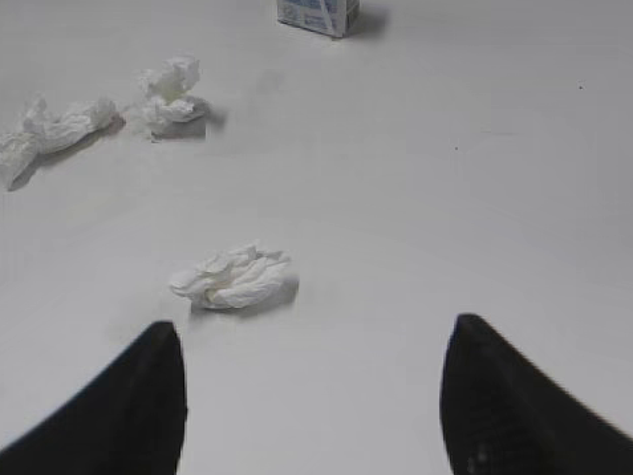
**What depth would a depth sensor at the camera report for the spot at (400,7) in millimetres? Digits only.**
563

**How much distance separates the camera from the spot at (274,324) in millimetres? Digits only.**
358

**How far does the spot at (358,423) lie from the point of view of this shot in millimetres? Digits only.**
321

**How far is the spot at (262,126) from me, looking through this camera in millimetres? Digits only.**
465

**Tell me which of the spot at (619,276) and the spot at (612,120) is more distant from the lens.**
spot at (612,120)

